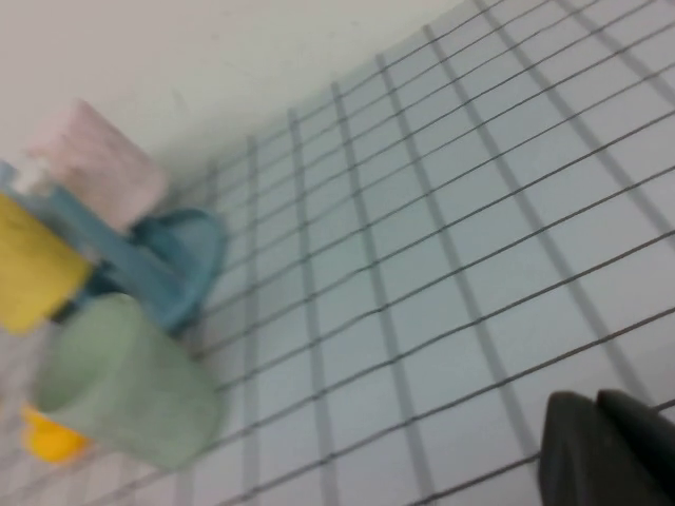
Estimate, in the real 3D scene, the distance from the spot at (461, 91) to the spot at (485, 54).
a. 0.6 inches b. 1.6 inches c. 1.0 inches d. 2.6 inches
b. 1.6 inches
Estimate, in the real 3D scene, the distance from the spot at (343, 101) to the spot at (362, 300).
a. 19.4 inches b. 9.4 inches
b. 9.4 inches
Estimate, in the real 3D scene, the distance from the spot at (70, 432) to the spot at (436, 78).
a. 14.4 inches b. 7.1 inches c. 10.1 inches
a. 14.4 inches
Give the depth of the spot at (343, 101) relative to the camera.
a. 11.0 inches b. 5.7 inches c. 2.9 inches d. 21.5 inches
d. 21.5 inches
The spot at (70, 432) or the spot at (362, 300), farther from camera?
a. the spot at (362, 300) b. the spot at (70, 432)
b. the spot at (70, 432)
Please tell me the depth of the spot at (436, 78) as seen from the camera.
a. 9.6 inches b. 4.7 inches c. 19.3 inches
c. 19.3 inches
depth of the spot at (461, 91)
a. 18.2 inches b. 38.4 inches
a. 18.2 inches
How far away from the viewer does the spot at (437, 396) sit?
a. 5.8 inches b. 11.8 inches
b. 11.8 inches
